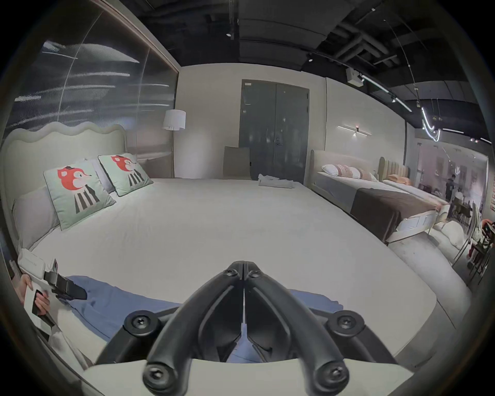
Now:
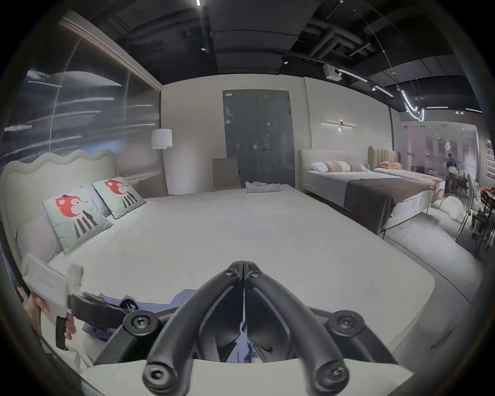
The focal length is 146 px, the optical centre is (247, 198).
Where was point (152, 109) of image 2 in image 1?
[168, 90]
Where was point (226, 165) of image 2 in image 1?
[238, 155]
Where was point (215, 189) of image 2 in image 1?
[225, 177]
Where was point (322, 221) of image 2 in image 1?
[337, 225]
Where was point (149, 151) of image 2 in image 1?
[160, 131]
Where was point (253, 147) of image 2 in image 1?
[266, 140]
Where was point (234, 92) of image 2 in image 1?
[254, 83]
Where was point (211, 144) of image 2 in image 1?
[224, 132]
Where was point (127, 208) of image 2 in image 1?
[133, 186]
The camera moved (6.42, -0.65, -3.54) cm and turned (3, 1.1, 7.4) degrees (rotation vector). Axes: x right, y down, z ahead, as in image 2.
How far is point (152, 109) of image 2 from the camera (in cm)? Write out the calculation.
Same point in image 1: (168, 90)
Lens distortion: too large to triangulate
Estimated depth ≈ 214.2 cm
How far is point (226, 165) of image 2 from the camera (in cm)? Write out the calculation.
Same point in image 1: (238, 155)
Lens distortion: small
Corrected for the turn = (238, 155) rotated by (-3, -1.1, -7.4) degrees = (230, 165)
Shift in x = 230 - 226 = 4 px, too small to triangulate
Estimated depth ≈ 208.0 cm
